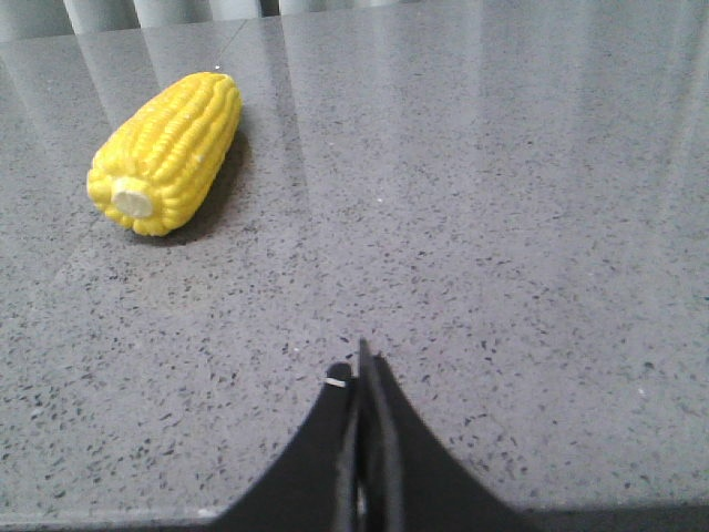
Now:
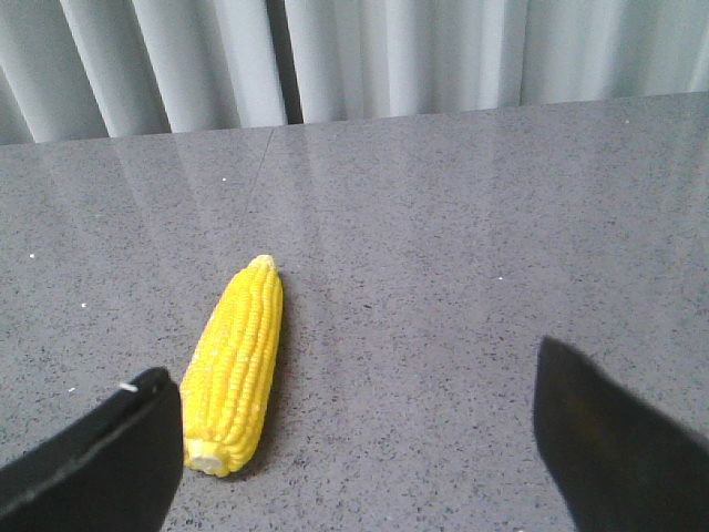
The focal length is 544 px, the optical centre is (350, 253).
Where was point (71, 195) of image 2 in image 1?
[24, 70]
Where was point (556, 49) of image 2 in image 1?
out of view
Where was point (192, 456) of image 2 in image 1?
[114, 194]
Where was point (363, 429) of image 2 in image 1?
[326, 203]
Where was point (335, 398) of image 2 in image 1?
[295, 184]
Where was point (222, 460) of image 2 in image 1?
[152, 204]
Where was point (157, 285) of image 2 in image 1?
[105, 120]
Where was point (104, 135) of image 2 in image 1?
[69, 37]
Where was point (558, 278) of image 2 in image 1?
[551, 92]
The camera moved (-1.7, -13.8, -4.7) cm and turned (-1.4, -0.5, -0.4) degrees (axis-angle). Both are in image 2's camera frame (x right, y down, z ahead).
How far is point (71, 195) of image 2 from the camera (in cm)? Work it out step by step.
Same point in image 1: (24, 70)
Lens distortion: small
Corrected for the turn = (24, 70) rotated by (1.4, 0.5, 0.4) degrees = (29, 54)
Disparity in y = 54 - 195 = -141 px
Pixels from centre = 54 - 253 = -199 px
Depth = (focal length * move down - pixels from centre * move ahead) / disparity = (544 * (-13.8) - (-199) * (-4.7)) / (-141) = (-7507.2 - 935.3) / (-141) = -8442.5 / (-141) = 59.9 cm
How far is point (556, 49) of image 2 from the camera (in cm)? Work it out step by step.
Same point in image 1: out of view, so can't triangulate
Estimated depth ≈ 66.8 cm
